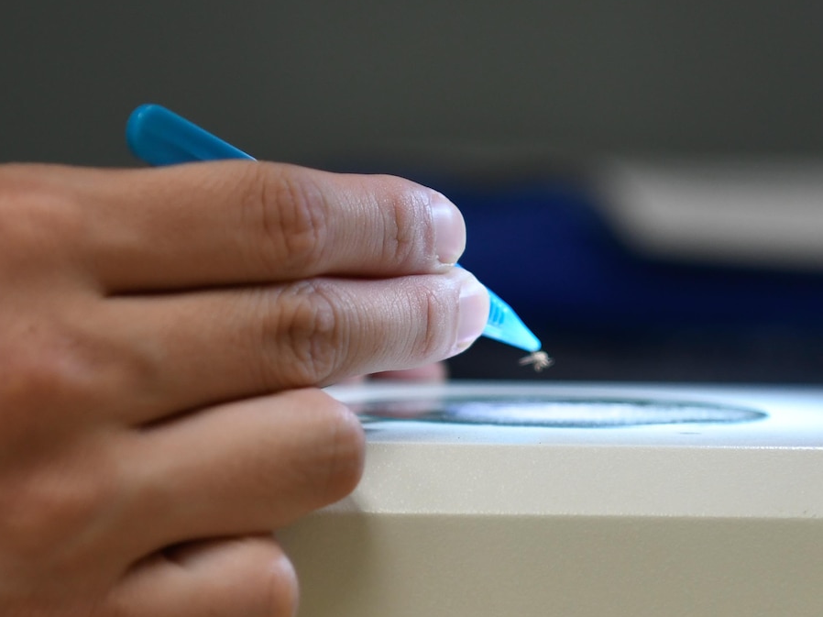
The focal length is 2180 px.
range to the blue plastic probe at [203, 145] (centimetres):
35.2
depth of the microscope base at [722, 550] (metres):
0.329
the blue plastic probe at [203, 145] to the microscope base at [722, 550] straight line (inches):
4.2
